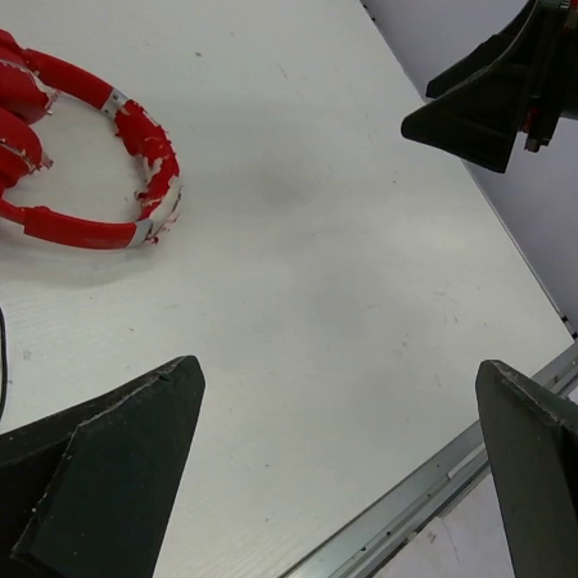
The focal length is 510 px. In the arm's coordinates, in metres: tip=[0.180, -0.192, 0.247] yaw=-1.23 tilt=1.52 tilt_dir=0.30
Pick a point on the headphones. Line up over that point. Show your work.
Headphones: pixel (9, 84)
Where the gripper would land: (121, 521)
Error right in the image ≈ -0.150 m
Error up in the image ≈ 0.225 m
Image right, in the arm's axes = (cos(yaw), sin(yaw)) = (cos(-1.23), sin(-1.23)) = (0.334, -0.942)
Image up, in the arm's axes = (-sin(yaw), cos(yaw)) = (0.942, 0.334)
Move = error right × image right + error up × image up = -0.150 × (0.334, -0.942) + 0.225 × (0.942, 0.334) = (0.162, 0.216) m
New position = tip + move = (0.180, -0.192) + (0.162, 0.216) = (0.342, 0.024) m
Length of the move = √(0.162² + 0.216²) = 0.270 m
Lined up to begin with (within 0.02 m)? 0.270 ≥ 0.02, so no
